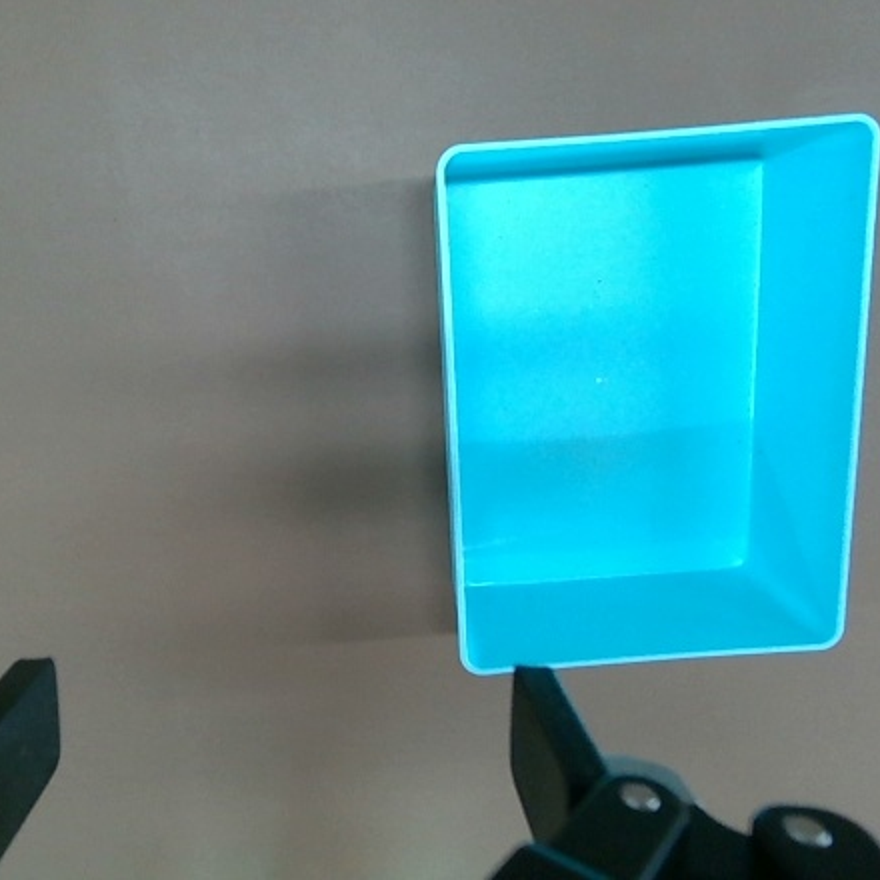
The blue box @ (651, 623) is located forty-two centimetres from the end effector's fingertips.
